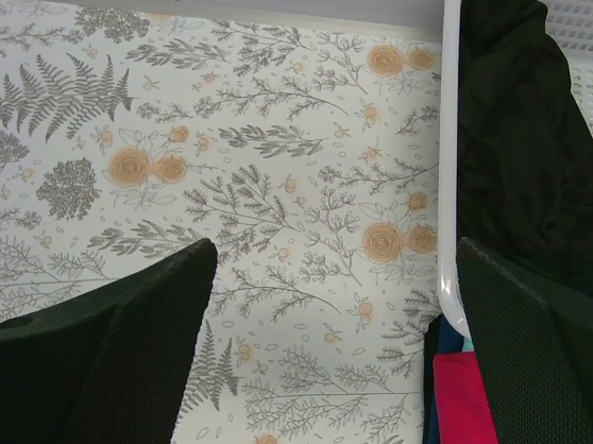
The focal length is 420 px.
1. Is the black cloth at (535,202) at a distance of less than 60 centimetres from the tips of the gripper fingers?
yes
